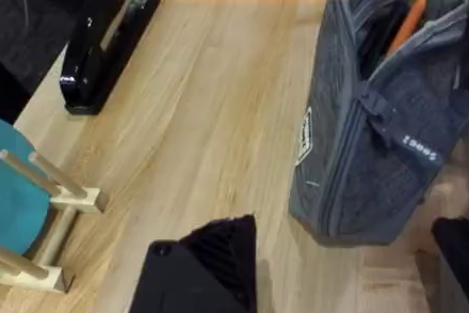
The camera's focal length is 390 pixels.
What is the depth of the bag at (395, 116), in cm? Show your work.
Actual size ≈ 12.2 cm
Opposite edges: (372, 242), (411, 38)
Apparent size = √((411 − 372)² + (242 − 38)²) = 208 px
Distance from the camera = focal length × actual size / apparent size = 390 × 12.2 / 208 = 22.9 cm
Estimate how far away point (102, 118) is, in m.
0.38
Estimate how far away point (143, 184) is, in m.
0.33
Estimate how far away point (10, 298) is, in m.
0.30
